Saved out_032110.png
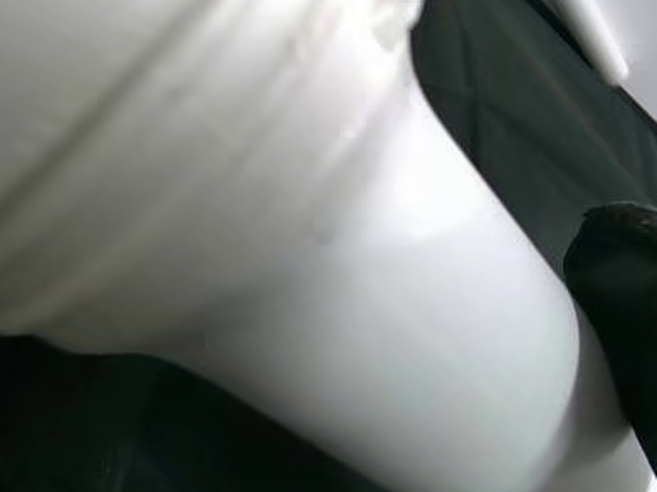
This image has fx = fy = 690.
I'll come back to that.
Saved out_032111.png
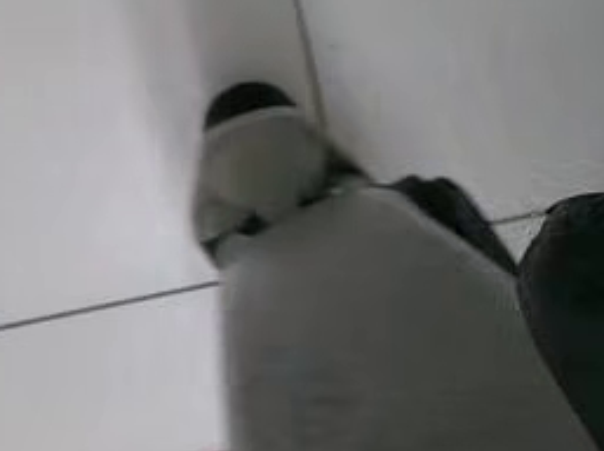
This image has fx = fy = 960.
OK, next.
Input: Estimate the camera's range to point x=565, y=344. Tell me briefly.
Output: The distance from the camera to point x=565, y=344 is 0.099 m.
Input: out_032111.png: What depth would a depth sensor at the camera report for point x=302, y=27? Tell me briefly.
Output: Measured from the camera, point x=302, y=27 is 0.599 m away.
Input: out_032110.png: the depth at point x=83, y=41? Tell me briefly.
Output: Measured from the camera, point x=83, y=41 is 0.059 m away.
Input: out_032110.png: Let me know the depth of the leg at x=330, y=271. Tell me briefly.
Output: The leg at x=330, y=271 sits 0.059 m from the camera.
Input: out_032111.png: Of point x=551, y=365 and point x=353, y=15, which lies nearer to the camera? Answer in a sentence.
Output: Looking at point x=551, y=365 and point x=353, y=15, the camera sits closer to point x=551, y=365.
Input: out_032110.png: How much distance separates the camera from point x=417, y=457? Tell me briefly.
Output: The image puts point x=417, y=457 at a depth of 0.072 m.
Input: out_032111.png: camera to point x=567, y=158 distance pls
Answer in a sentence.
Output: Seen from the camera, point x=567, y=158 lies at a depth of 0.625 m.
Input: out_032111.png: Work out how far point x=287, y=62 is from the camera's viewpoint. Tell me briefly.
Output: Along the camera's viewing axis, point x=287, y=62 is 0.601 m out.
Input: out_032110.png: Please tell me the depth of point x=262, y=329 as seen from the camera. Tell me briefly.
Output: The scene depth at point x=262, y=329 is 0.061 m.
